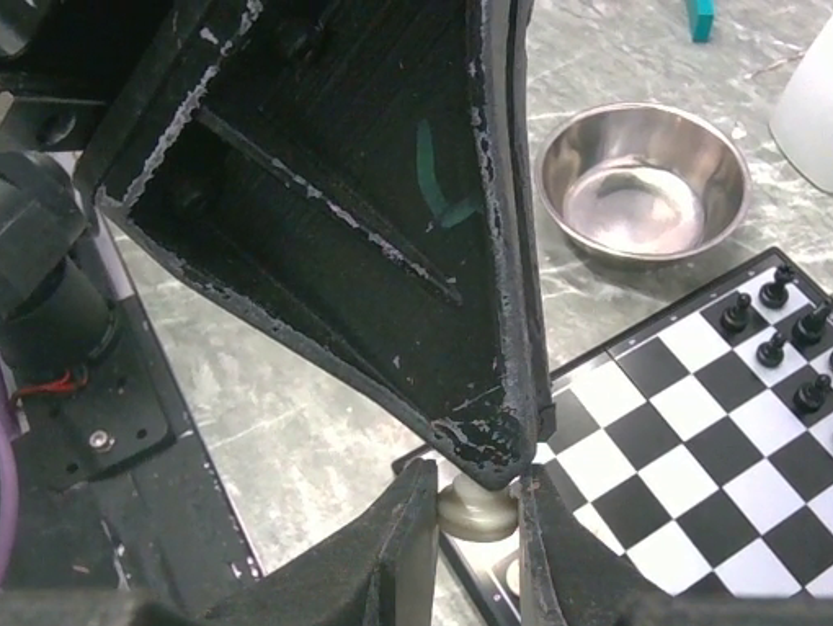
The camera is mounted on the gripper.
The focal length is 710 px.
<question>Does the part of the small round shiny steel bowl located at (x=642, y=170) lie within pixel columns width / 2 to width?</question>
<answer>Yes.</answer>
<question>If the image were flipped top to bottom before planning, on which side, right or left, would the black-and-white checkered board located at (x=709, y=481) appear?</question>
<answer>Right.</answer>
